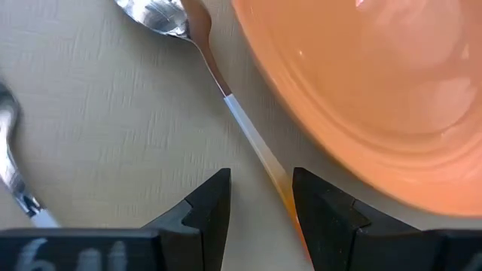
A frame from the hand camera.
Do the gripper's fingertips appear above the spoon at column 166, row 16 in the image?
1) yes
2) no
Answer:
2
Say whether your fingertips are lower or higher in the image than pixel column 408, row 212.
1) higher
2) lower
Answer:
1
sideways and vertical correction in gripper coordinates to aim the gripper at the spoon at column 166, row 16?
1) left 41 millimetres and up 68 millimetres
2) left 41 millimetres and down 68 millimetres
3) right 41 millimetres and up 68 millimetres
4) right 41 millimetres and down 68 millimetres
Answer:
1
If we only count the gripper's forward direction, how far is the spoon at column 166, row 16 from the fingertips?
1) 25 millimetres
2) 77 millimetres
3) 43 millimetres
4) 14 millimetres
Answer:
4
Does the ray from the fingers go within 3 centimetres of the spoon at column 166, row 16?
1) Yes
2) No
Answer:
2
